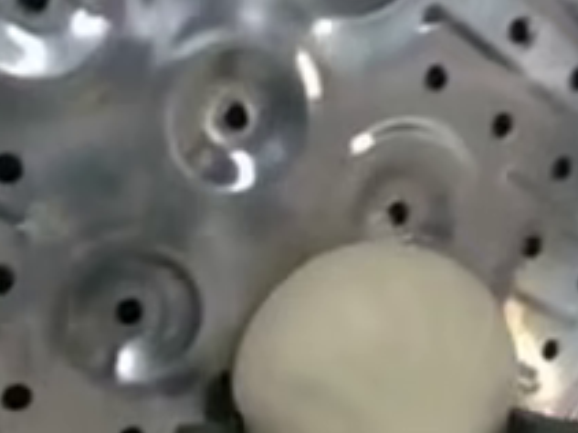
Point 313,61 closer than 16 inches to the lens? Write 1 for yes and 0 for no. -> 1
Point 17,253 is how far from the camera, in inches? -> 7.9 inches
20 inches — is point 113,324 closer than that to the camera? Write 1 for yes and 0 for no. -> 1
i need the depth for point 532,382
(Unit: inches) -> 10.3 inches
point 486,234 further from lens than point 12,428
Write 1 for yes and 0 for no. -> 1
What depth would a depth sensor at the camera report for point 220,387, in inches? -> 9.0 inches
